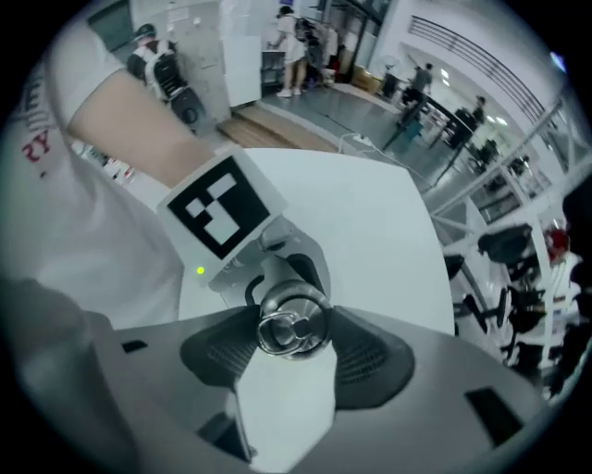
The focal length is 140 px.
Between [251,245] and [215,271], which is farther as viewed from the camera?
[251,245]

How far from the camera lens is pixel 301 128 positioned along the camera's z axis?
1.369m

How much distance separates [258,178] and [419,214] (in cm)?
42.5

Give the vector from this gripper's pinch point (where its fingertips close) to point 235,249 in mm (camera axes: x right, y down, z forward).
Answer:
(-46, -43, 6)

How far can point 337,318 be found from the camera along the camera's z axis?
0.068 meters

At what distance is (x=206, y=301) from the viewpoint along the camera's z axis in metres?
0.195

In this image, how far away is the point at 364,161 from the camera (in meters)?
0.371

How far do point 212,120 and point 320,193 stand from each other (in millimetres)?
2333

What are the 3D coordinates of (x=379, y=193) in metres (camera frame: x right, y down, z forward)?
(0.213, -0.118, 0.326)

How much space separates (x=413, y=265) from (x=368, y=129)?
195.4 cm

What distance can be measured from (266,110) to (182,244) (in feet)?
7.714

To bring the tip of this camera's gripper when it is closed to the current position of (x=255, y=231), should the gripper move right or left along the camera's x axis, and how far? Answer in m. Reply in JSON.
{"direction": "left", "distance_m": 0.030}

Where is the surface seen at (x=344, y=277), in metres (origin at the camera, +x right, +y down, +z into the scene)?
(0.083, 0.070, 0.238)

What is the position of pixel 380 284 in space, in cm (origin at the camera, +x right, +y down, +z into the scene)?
(15.8, 8.9, 23.8)

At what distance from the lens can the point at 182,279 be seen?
201 millimetres

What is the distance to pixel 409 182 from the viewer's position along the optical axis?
1.186ft

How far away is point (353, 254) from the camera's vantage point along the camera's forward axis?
0.843ft

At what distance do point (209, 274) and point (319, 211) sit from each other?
9.24 inches

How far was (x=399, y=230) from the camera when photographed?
28.7 cm

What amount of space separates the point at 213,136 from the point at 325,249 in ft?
7.289

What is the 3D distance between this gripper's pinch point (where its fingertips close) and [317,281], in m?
0.077

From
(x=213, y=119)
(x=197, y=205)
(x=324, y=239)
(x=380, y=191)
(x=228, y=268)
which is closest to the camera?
(x=197, y=205)

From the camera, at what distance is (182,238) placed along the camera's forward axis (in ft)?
0.305

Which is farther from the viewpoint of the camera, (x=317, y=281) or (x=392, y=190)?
(x=392, y=190)

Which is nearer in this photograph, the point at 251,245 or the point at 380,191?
the point at 251,245

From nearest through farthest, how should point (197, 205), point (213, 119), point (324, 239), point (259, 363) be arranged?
point (197, 205) < point (259, 363) < point (324, 239) < point (213, 119)

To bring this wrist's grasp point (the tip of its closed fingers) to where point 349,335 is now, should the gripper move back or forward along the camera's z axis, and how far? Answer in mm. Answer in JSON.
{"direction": "back", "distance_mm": 50}
